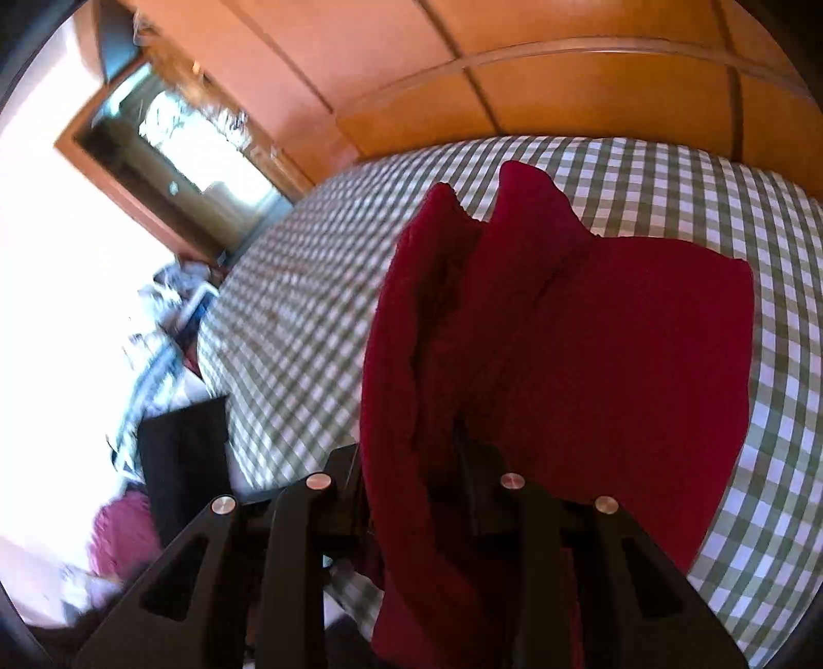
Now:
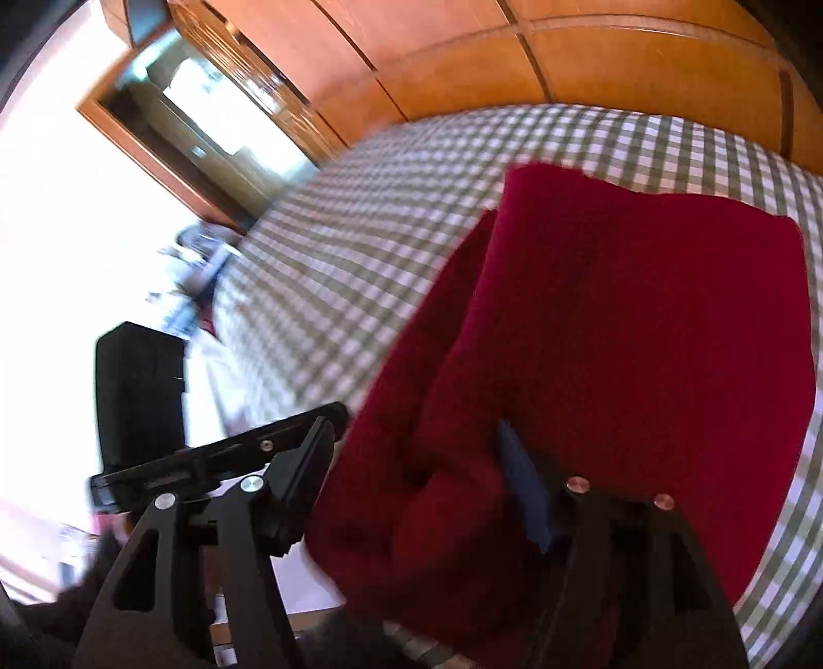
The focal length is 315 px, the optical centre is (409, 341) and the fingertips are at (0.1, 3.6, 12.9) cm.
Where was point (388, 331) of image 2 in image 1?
[348, 377]
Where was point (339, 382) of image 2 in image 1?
[308, 425]
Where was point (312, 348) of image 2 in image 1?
[284, 394]
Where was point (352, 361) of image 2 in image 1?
[319, 405]
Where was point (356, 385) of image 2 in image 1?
[322, 427]
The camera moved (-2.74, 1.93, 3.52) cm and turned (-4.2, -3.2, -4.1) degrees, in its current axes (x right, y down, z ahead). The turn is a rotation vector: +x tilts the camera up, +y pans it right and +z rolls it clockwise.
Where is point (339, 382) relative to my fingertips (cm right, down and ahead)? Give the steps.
In image 1: (308, 425)
Lens distortion: too large to triangulate
Depth ≈ 27.8 cm
Right of the camera ≈ -6.4 cm
Down from the camera ≈ 3.7 cm
From the fingertips = (right, down, depth) - fingertips = (-6.4, 3.7, 27.8) - (0.1, 3.6, 12.9) = (-6.5, 0.1, 14.9) cm
Between the fingers? no
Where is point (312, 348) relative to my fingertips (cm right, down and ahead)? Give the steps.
In image 1: (284, 394)
Lens distortion: too large to triangulate
Depth ≈ 32.5 cm
Right of the camera ≈ -10.3 cm
Down from the camera ≈ 0.7 cm
From the fingertips = (right, down, depth) - fingertips = (-10.3, 0.7, 32.5) - (0.1, 3.6, 12.9) = (-10.4, -2.9, 19.6) cm
Between the fingers? no
